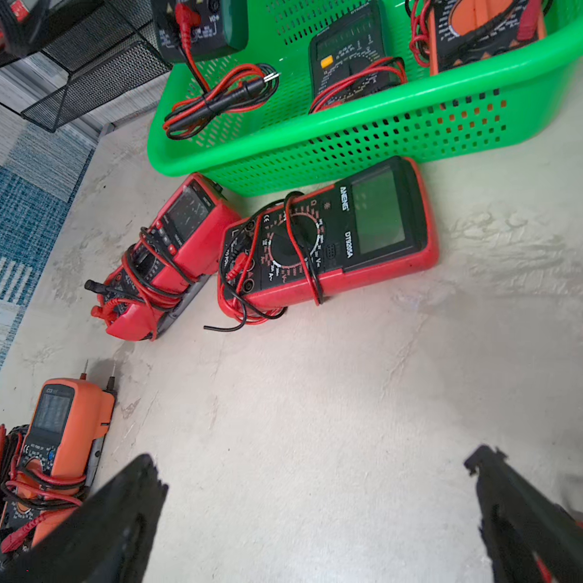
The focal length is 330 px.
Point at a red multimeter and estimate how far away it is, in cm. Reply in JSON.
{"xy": [144, 294], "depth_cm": 32.4}
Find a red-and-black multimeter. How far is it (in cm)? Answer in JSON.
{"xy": [365, 233], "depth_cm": 24.4}
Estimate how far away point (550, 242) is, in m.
0.214
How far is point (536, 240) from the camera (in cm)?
21.9
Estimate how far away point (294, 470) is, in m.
0.244
